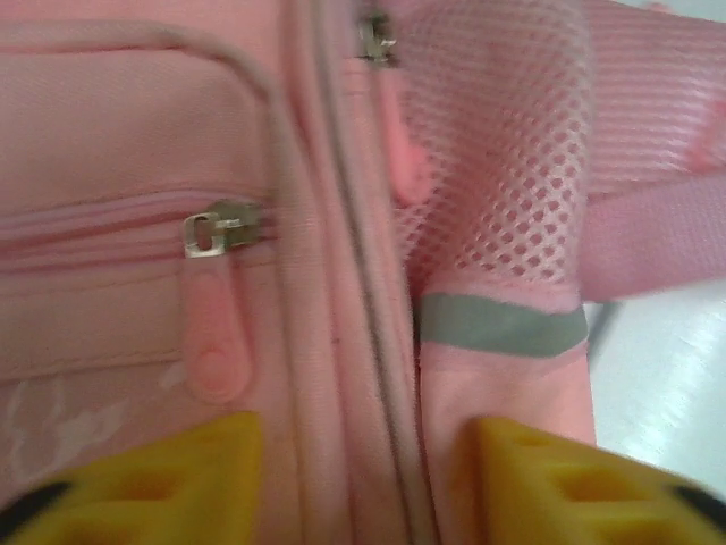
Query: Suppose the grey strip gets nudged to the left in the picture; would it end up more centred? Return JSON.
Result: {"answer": "yes"}
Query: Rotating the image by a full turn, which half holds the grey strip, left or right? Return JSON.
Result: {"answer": "right"}
